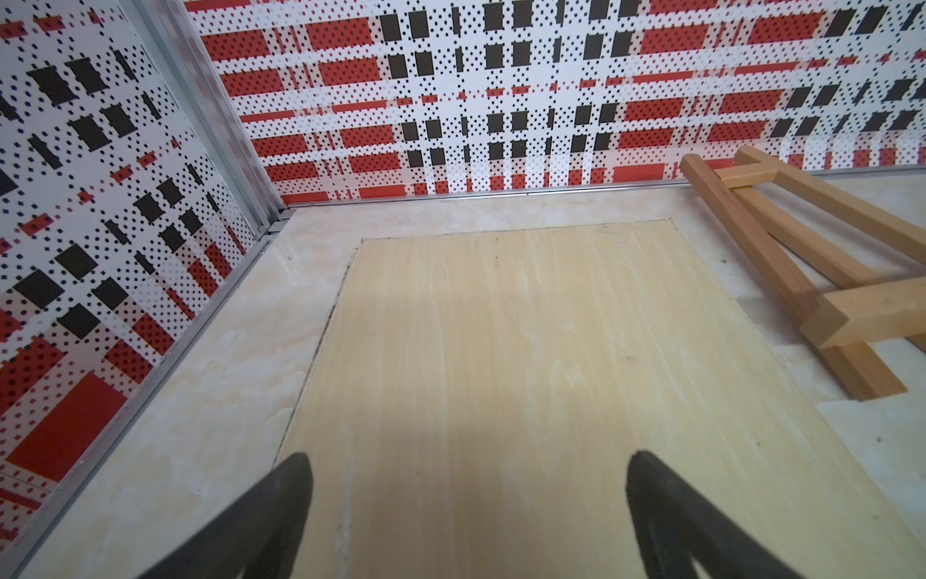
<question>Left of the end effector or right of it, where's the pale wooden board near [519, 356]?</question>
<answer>right</answer>
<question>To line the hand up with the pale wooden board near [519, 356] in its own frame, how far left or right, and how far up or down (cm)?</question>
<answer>right 3.5; down 5.1</answer>
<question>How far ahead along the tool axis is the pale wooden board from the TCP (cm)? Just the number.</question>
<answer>11.5</answer>
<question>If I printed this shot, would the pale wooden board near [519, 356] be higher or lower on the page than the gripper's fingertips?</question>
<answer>higher</answer>
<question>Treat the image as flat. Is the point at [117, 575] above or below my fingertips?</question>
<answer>below</answer>
